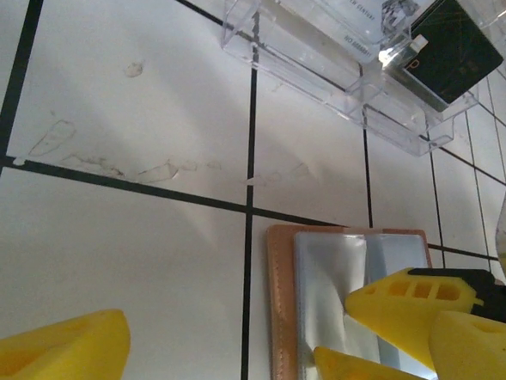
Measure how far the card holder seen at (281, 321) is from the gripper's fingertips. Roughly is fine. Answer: Around 3 inches to the card holder.
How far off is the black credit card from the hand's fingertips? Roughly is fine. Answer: Something like 9 inches.
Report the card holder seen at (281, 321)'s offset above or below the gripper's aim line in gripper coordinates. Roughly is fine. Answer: It's 2 inches down.
